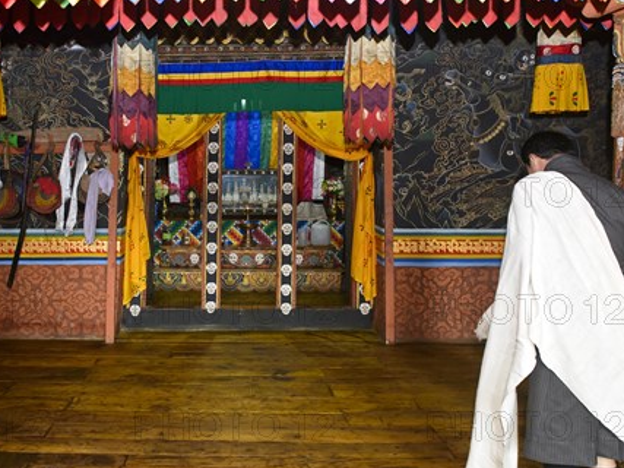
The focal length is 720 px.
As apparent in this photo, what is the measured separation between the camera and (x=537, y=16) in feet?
11.6

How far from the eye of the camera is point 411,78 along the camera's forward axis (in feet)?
19.8

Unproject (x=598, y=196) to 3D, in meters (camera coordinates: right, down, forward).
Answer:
(0.94, -0.12, 2.43)

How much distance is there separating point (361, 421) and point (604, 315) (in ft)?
6.51

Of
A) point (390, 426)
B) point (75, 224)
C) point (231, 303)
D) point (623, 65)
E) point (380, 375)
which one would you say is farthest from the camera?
point (231, 303)

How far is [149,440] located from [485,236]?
3.52 m

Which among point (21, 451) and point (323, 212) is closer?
point (21, 451)

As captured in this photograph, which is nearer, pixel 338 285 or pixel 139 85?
pixel 139 85

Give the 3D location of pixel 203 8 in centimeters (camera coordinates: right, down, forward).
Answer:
(-44, -92, 293)

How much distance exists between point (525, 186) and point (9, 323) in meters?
5.02

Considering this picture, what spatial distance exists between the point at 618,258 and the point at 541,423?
2.02 feet

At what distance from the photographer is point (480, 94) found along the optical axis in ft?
19.8

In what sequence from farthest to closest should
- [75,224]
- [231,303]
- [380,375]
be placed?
[231,303], [75,224], [380,375]

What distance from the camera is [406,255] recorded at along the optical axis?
6168 mm

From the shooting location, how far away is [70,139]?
584cm

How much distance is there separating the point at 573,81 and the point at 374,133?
1534 millimetres

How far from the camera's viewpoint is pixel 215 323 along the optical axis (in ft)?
21.7

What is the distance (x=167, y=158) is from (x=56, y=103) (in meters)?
2.08

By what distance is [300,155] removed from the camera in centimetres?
675

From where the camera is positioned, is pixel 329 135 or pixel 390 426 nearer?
pixel 390 426

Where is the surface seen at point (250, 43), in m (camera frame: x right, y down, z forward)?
(-0.54, -1.68, 6.35)

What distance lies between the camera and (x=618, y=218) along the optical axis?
96.4 inches

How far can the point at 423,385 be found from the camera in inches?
191
